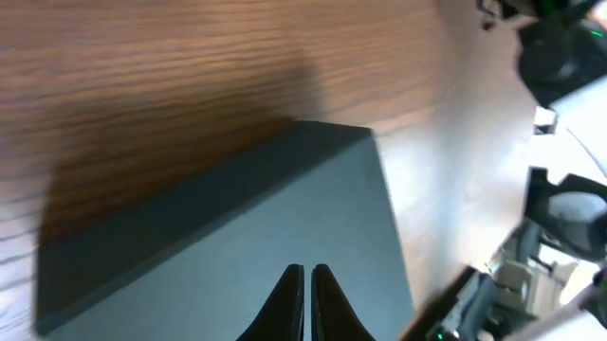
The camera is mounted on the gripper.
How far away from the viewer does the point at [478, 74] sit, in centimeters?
I'd estimate 50.6 cm.
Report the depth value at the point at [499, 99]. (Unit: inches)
The camera is 23.1 in from the point at [499, 99].
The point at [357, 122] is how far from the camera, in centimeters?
Roughly 33.1 cm from the viewpoint.
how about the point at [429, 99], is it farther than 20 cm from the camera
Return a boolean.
True
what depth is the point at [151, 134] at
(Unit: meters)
About 0.200 m from the camera.
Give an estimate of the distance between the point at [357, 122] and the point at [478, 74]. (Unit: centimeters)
Straight line: 30.9 cm.
